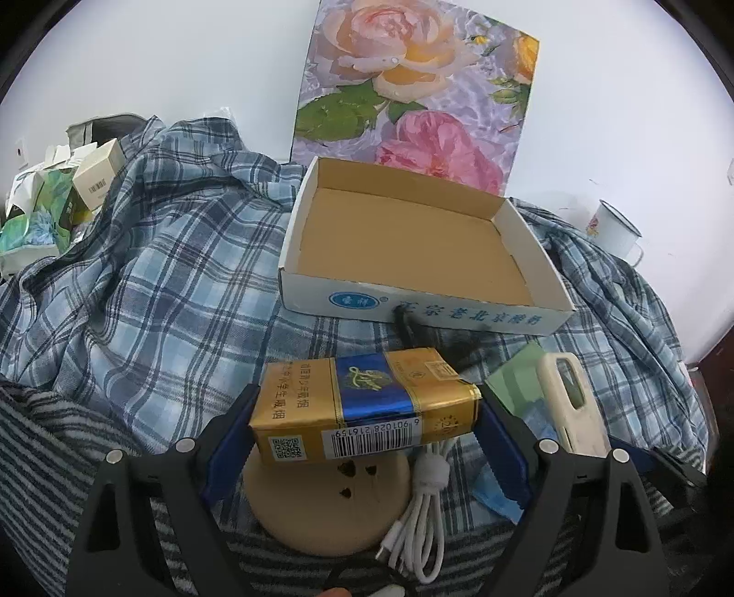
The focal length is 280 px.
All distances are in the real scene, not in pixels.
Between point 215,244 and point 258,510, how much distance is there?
0.660 ft

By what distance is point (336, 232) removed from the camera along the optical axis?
25.2cm

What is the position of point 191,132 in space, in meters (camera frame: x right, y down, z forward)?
(-0.212, -0.214, 0.242)

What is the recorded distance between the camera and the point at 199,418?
0.132 metres

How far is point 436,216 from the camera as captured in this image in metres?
0.305

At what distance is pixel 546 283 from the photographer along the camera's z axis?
236mm

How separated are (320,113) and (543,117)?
1.137ft

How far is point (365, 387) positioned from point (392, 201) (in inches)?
9.90

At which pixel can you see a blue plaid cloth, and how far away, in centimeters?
(160, 275), 17.7 centimeters

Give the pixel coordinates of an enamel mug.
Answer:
[614, 229]

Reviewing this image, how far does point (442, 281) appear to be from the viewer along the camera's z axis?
238mm

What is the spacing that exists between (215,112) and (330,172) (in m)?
0.241

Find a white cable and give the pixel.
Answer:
(422, 505)

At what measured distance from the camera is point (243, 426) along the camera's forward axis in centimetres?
8.4

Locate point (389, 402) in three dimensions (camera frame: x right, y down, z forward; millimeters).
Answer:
(8, 32, 95)

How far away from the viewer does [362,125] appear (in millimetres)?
296

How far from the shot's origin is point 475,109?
276 mm

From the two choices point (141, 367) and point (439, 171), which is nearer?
point (141, 367)

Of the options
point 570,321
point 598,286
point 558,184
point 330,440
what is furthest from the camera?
point 558,184

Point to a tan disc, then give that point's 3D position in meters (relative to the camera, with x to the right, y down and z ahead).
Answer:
[320, 500], at (-0.021, 0.087, 0.106)

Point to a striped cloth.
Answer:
(46,459)

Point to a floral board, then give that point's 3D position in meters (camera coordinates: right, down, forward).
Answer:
(413, 83), at (0.057, -0.278, 0.261)

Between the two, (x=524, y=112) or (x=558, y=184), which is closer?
(x=524, y=112)
